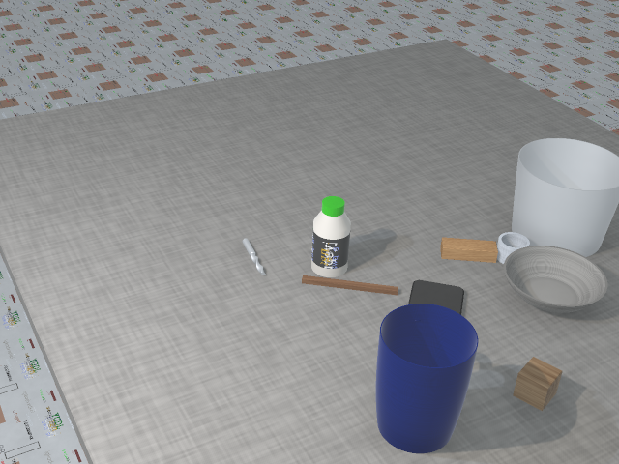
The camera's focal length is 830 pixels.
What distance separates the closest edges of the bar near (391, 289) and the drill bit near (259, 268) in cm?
5.0cm
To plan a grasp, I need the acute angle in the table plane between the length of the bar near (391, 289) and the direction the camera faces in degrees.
83 deg
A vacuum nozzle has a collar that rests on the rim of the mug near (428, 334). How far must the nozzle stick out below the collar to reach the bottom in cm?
12.8cm
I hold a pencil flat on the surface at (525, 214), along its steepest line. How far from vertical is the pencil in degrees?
5 deg
